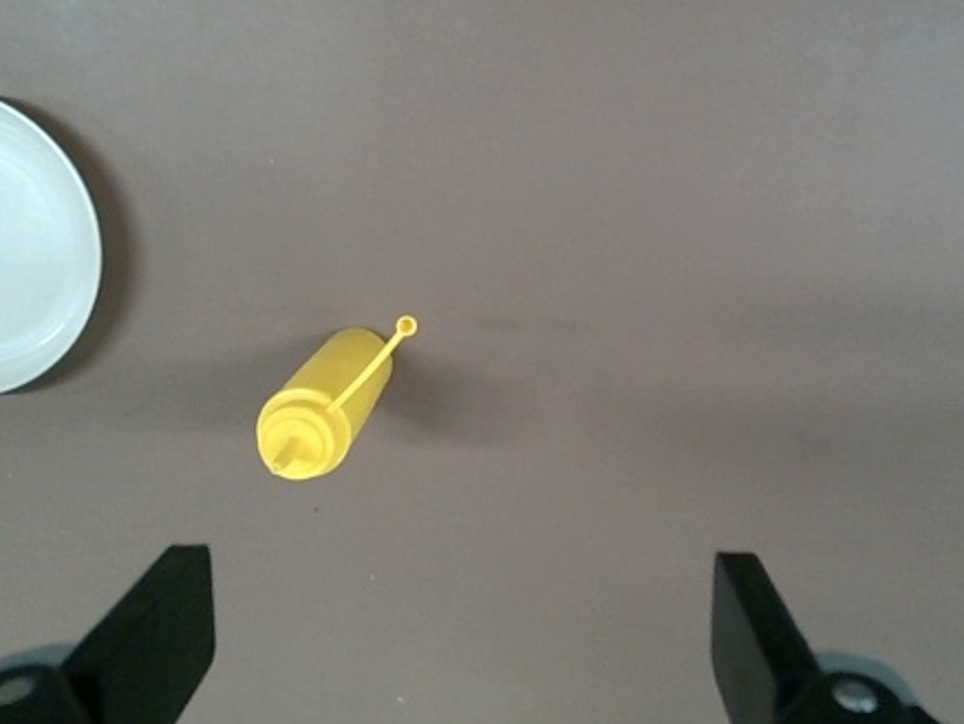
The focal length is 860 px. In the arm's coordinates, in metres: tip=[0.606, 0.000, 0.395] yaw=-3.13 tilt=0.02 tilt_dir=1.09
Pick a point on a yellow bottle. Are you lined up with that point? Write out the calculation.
Yellow bottle: at (312, 420)
Going straight down, the gripper lands at: (509, 271)
Gap right in the image: about -0.097 m
Gap up in the image: about -0.053 m
Image right, in the arm's axes = (cos(yaw), sin(yaw)) = (cos(-3.13), sin(-3.13)) = (-1.000, -0.012)
Image up, in the arm's axes = (-sin(yaw), cos(yaw)) = (0.012, -1.000)
Move = gap right * image right + gap up * image up = -0.097 * (-1.000, -0.012) + (-0.053) * (0.012, -1.000) = (0.096, 0.054) m
Goal = tip + move = (0.606, 0.000) + (0.096, 0.054) = (0.702, 0.054) m
Distance to move = sqrt(0.096^2 + 0.054^2) = 0.110 m
Lined up (within 0.02 m)? 0.110 >= 0.02, so no
